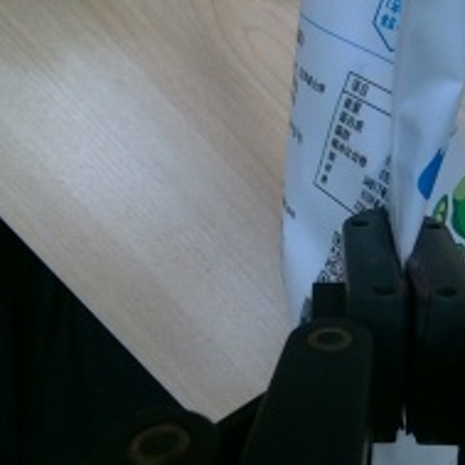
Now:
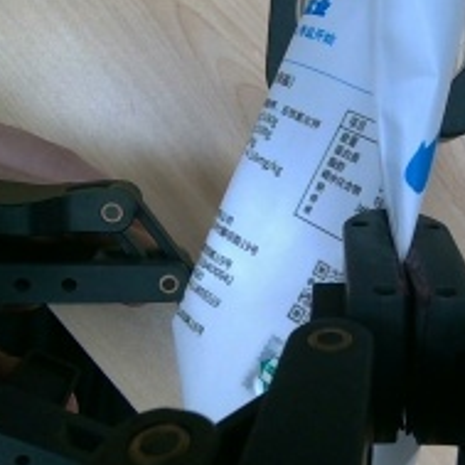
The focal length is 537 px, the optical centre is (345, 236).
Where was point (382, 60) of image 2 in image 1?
moved
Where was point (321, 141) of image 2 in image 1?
moved
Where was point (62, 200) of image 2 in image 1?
moved
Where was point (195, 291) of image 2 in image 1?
moved
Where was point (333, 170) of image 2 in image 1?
moved
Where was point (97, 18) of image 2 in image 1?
out of view
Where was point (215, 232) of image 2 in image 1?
moved
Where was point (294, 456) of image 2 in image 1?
on the gripper
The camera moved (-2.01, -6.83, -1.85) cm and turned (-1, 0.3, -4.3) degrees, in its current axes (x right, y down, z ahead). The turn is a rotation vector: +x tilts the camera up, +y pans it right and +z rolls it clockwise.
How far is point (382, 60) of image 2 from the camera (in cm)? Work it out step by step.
Match in image 1: it moved, so can't triangulate
Depth ≈ 9.6 cm
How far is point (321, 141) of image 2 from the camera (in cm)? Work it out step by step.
Match in image 1: it moved, so can't triangulate
Depth ≈ 11.5 cm
